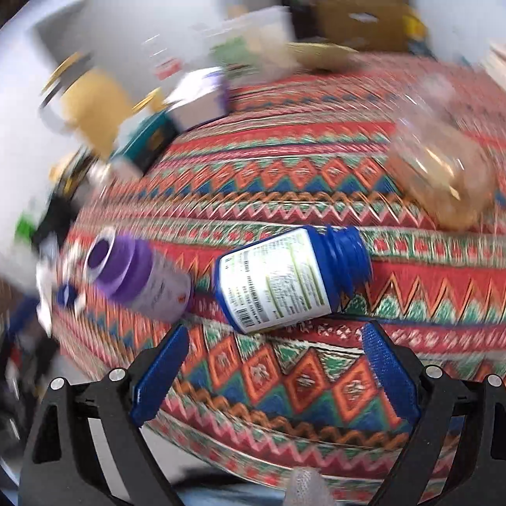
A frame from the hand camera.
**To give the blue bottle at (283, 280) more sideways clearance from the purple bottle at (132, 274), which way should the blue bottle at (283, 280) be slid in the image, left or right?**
Right.

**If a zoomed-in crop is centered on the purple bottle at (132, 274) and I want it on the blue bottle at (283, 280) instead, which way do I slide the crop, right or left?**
Right.

